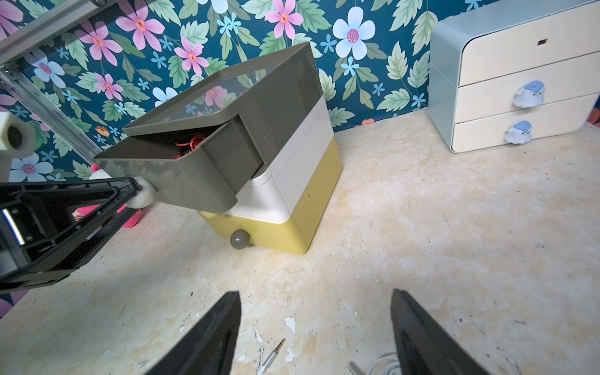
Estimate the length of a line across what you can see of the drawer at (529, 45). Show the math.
Physical size ≈ 5.6 cm
Edge pixels: (524, 23), (535, 67)
Size in pixels = √((535 − 524)² + (67 − 23)²) = 45 px
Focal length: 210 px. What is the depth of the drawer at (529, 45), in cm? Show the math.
Distance from the camera = focal length × physical size / size in pixels = 210 × 5.6 / 45 = 26.1 cm
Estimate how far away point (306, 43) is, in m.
0.288
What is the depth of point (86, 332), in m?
0.336
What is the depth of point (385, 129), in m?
0.481
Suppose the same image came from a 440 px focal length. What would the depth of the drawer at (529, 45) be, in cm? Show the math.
Distance from the camera = focal length × physical size / size in pixels = 440 × 5.6 / 45 = 54.8 cm
